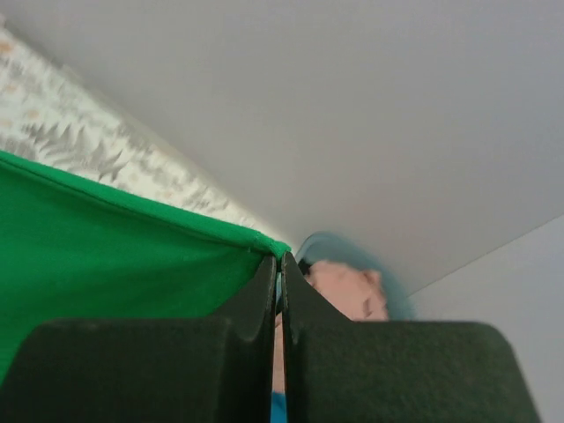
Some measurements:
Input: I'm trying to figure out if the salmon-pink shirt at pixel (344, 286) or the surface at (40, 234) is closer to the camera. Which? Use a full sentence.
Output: Between the surface at (40, 234) and the salmon-pink shirt at pixel (344, 286), the nearer to the camera turns out to be the surface at (40, 234).
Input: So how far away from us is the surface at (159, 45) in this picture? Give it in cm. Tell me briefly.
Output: The surface at (159, 45) sits 56.2 cm from the camera.
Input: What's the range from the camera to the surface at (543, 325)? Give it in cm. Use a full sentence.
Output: The distance from the camera to the surface at (543, 325) comes out to 40.8 cm.
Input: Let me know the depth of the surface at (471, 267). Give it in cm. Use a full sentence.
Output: The surface at (471, 267) has a depth from the camera of 57.8 cm.
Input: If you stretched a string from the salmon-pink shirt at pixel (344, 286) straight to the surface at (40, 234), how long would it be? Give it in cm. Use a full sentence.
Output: The 3D distance between the salmon-pink shirt at pixel (344, 286) and the surface at (40, 234) comes to 45.1 cm.
